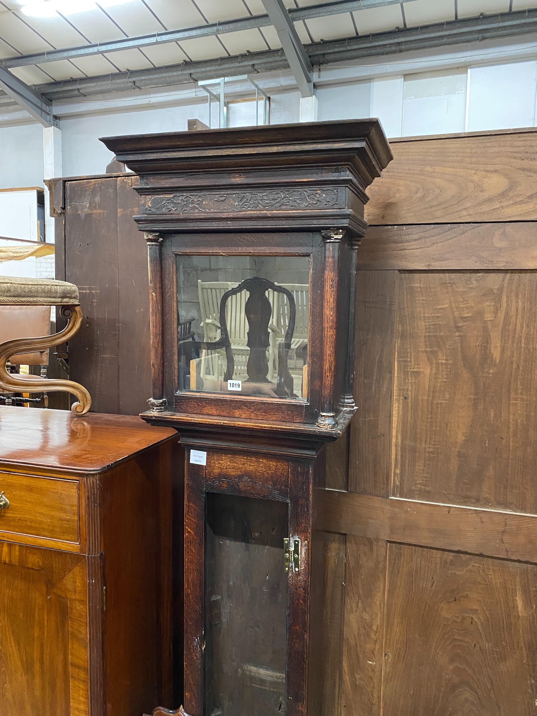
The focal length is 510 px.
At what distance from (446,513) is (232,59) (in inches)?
145

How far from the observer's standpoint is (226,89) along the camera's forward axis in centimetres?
392

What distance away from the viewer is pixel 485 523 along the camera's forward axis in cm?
126

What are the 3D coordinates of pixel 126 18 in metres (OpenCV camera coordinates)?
(-0.97, -2.31, 3.48)

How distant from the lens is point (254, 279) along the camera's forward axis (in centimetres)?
103

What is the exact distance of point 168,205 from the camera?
1024 mm

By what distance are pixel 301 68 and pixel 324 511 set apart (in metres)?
3.26

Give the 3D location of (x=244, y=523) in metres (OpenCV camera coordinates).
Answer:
(-0.06, 0.39, 1.22)

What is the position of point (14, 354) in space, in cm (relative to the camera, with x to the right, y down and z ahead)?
(-74, -1, 149)

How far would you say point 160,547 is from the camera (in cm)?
141

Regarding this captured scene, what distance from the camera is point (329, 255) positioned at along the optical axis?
95 centimetres

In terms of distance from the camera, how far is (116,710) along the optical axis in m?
1.23

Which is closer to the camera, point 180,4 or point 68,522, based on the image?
point 68,522

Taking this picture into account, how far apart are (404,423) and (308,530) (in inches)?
15.7

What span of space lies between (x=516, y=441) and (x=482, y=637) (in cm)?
50

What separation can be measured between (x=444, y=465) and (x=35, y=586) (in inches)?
40.7

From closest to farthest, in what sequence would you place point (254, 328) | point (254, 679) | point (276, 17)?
point (254, 328) < point (254, 679) < point (276, 17)

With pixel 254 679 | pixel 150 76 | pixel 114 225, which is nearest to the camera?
pixel 254 679

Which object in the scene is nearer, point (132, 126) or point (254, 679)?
point (254, 679)

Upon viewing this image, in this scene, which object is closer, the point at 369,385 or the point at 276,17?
the point at 369,385

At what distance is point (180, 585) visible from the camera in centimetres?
148

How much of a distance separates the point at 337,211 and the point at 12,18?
385 centimetres

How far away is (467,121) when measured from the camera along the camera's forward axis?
3424mm
